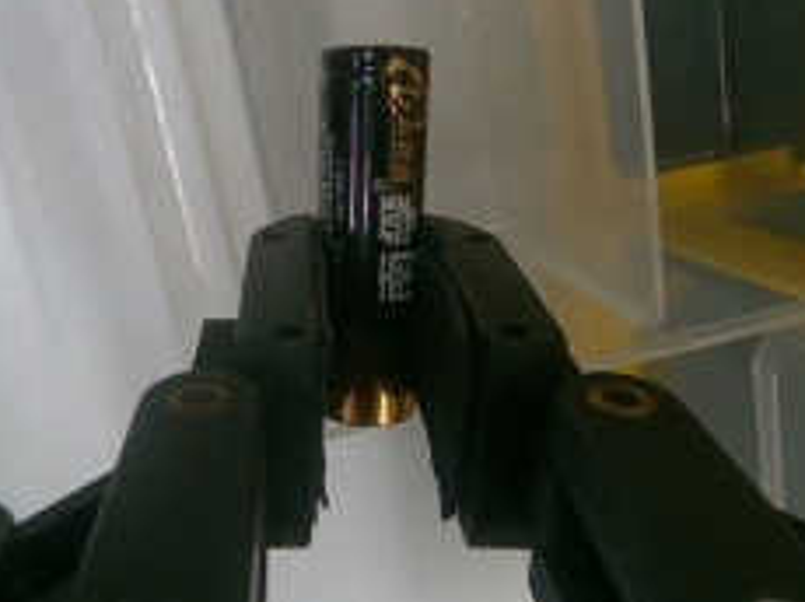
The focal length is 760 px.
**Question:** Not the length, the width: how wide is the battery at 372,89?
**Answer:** approx. 1.3 cm

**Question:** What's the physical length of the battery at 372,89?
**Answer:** approx. 5.0 cm

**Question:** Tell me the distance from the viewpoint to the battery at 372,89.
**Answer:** approx. 9.5 cm

